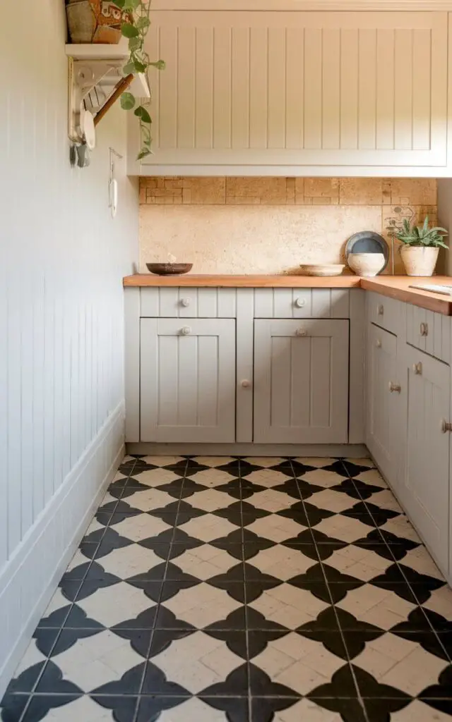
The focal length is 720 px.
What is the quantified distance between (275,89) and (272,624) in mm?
2713

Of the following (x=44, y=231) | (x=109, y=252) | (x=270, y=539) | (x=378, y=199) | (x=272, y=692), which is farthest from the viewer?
(x=378, y=199)

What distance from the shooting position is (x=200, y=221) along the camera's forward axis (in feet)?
13.4

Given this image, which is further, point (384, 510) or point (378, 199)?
point (378, 199)

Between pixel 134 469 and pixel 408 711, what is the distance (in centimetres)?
203

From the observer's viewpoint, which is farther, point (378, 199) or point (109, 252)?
point (378, 199)

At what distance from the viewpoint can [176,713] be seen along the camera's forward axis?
1550 mm

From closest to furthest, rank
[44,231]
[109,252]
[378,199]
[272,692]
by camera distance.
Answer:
[272,692] → [44,231] → [109,252] → [378,199]

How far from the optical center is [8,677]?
5.40 ft

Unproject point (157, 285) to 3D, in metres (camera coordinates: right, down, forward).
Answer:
(-0.33, -0.37, 3.53)

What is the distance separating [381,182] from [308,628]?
9.33 ft

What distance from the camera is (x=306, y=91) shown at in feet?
12.0

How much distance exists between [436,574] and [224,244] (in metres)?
2.38

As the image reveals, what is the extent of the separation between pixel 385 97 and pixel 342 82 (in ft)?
0.76

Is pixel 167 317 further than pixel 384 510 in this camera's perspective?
Yes

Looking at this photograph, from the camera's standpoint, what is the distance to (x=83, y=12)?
229 centimetres

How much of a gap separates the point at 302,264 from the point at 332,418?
0.87 m

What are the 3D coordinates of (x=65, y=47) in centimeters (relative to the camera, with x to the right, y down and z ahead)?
(-51, -99, 228)

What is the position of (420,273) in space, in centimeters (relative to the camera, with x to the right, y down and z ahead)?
(106, -47, 392)

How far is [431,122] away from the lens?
145 inches

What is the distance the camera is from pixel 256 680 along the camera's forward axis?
1.68 metres

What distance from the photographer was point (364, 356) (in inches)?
140

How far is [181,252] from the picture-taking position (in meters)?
4.11
